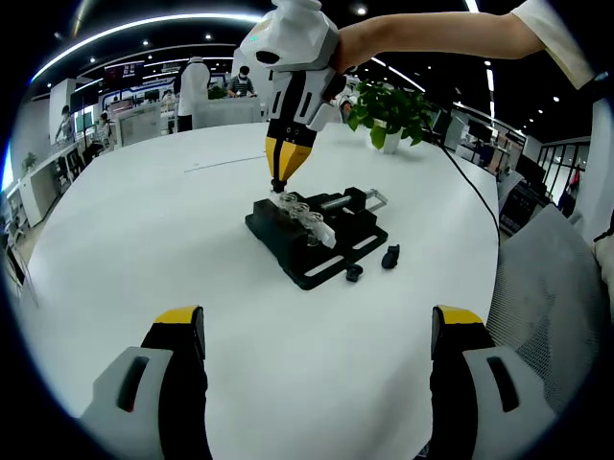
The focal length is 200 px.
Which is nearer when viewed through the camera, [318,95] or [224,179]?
[318,95]

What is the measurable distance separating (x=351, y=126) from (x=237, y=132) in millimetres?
486

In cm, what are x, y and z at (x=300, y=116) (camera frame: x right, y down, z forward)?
(-1.3, -10.4, 18.0)

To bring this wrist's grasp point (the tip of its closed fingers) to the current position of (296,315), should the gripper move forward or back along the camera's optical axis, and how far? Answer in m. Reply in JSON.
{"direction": "forward", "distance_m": 0.049}

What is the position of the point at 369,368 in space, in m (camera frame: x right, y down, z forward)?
(0.044, 0.117, 0.127)

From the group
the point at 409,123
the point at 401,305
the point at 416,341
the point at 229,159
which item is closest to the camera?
the point at 416,341

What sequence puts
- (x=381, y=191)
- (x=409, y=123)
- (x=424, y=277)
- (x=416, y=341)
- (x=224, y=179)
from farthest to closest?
(x=409, y=123)
(x=381, y=191)
(x=224, y=179)
(x=424, y=277)
(x=416, y=341)

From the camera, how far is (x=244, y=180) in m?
0.38

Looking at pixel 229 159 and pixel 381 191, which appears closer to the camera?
pixel 381 191

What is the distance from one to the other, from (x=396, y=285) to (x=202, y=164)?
0.48 m

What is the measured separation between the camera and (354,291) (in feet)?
0.64

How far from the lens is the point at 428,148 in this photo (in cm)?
122.3

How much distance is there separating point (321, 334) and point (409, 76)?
236.30 inches

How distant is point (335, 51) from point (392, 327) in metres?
0.27

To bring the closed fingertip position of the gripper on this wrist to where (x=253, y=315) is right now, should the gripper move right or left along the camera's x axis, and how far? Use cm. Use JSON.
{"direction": "left", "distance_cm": 5.6}

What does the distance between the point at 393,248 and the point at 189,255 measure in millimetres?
246

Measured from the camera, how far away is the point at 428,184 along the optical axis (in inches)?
20.66

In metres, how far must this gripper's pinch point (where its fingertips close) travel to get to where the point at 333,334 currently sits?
0.05

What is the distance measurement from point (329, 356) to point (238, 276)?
11.7 cm

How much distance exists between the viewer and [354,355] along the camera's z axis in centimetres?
13.7

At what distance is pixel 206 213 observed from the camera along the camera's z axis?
271 millimetres

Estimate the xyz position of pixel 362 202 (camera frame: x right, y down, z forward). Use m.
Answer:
(0.068, -0.028, 0.282)

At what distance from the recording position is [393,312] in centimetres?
17.4

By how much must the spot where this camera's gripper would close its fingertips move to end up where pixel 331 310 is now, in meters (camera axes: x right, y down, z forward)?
(0.012, 0.022, 0.058)

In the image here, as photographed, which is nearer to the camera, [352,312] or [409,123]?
[352,312]

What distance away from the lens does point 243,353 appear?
12.7 centimetres

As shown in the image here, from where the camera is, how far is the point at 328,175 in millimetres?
445
